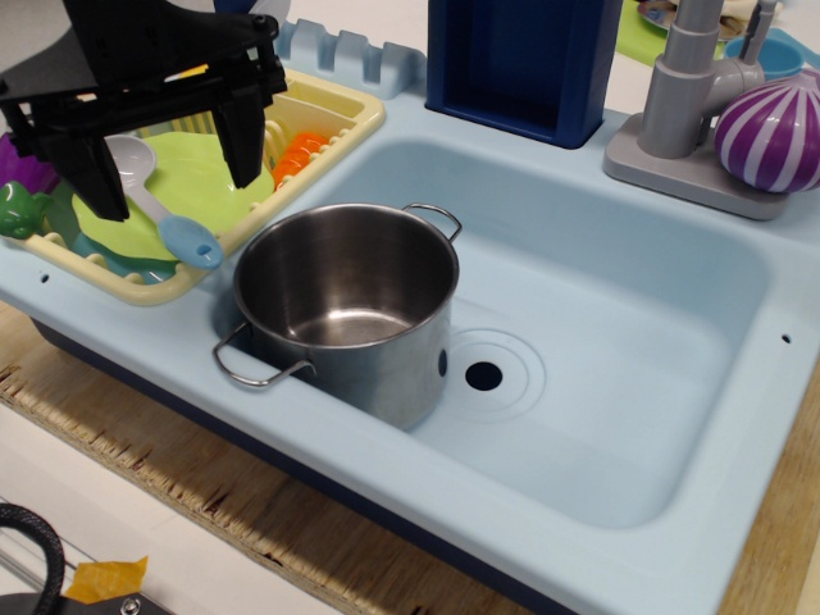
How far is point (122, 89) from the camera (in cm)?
26.6
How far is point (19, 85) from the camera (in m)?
0.262
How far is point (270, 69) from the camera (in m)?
0.296
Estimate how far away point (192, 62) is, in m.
0.271
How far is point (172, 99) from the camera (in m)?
0.287
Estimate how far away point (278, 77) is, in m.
0.298
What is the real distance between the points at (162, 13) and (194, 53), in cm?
2.3
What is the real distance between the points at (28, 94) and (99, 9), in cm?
4.2
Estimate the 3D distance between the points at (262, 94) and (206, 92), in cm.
2.2
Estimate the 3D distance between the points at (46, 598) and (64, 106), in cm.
17.3
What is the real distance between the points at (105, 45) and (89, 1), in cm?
1.6
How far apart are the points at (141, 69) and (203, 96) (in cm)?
3.0
